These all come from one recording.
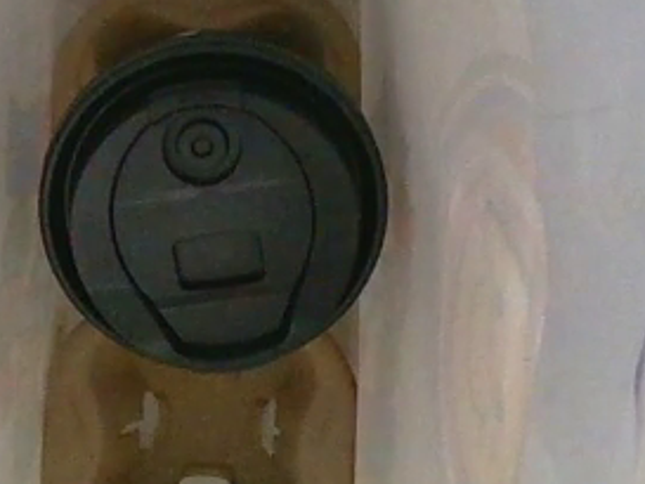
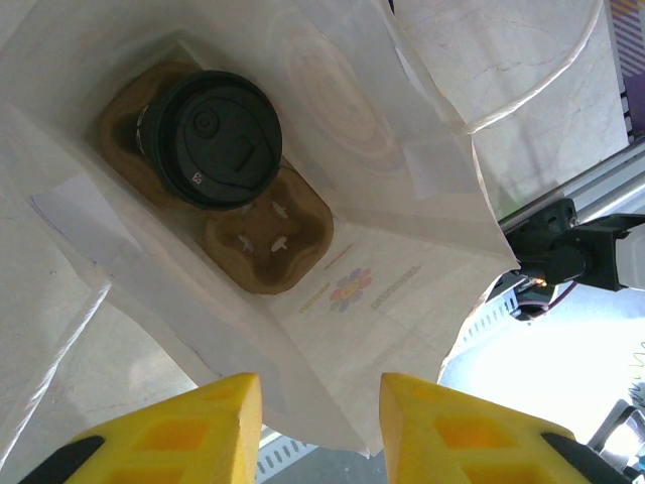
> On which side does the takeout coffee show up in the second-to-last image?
Left
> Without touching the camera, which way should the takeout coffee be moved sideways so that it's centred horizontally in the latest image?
Right
